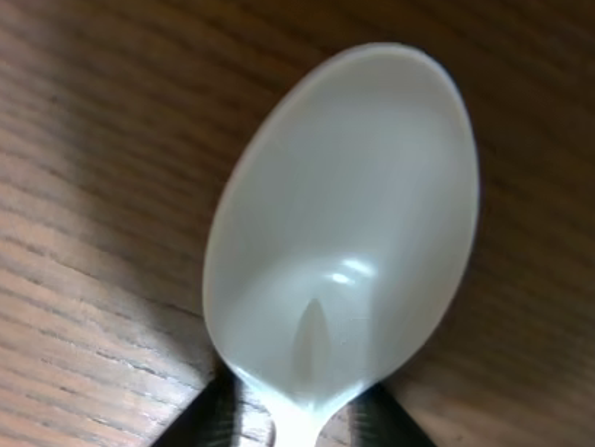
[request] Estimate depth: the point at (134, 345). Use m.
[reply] I'd say 0.090 metres.
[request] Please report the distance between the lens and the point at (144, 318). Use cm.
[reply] Looks like 8.7 centimetres.
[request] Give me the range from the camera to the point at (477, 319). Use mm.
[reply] That's 88 millimetres.
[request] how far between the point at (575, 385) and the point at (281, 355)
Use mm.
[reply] My estimate is 61 millimetres.
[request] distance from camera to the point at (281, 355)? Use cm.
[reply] It's roughly 8.5 centimetres from the lens.
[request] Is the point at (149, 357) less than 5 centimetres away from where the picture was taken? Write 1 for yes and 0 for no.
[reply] 0
